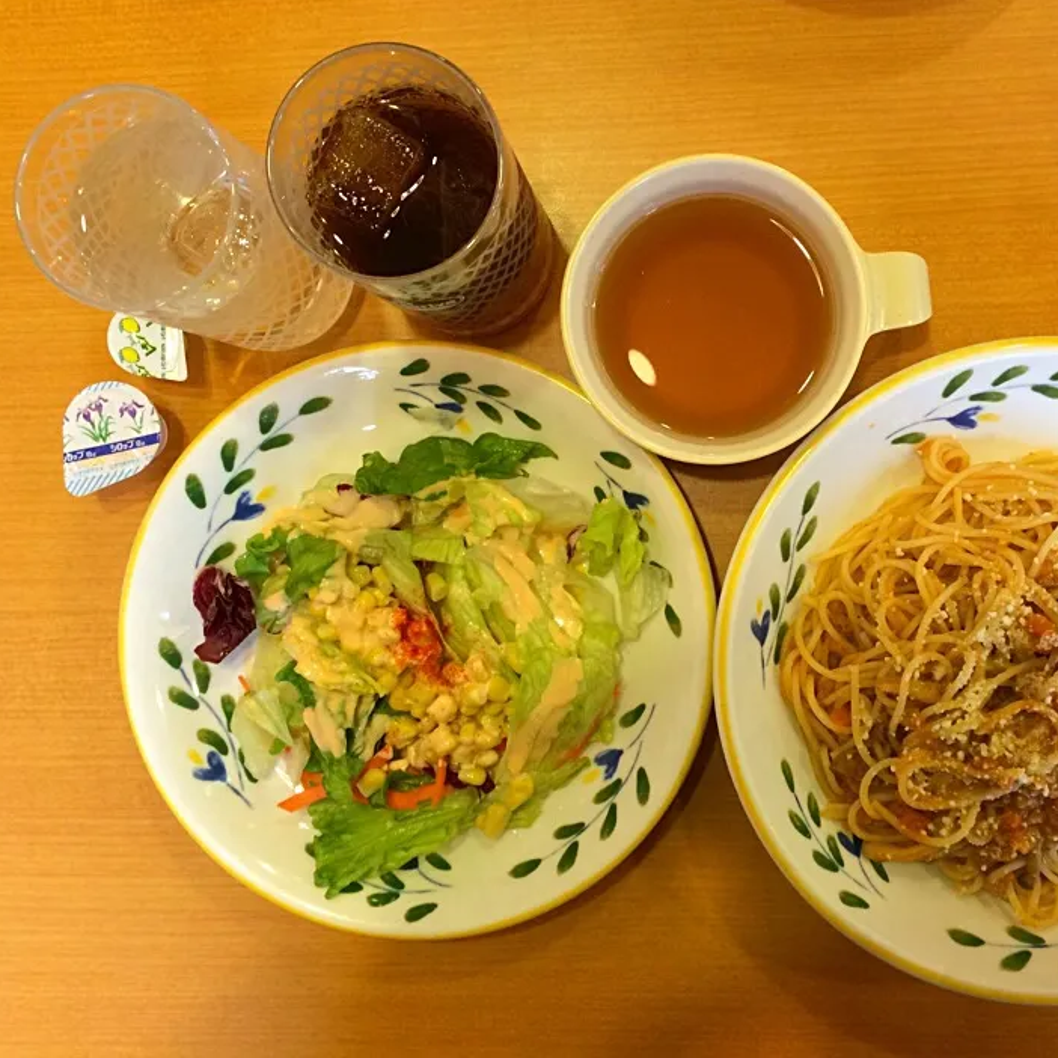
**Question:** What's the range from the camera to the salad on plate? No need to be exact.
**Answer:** 376 millimeters

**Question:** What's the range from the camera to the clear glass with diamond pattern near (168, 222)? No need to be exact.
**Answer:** 372 millimeters

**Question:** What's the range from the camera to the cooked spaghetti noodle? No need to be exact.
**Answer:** 339 millimeters

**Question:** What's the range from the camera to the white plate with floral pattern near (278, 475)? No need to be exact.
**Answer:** 384 millimeters

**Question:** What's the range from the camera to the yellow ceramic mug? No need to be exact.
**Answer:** 335 millimeters

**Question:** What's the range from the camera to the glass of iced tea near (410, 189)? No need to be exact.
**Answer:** 339 millimeters

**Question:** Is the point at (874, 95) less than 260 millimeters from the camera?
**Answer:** no

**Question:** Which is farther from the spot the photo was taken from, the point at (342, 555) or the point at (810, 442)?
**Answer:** the point at (342, 555)

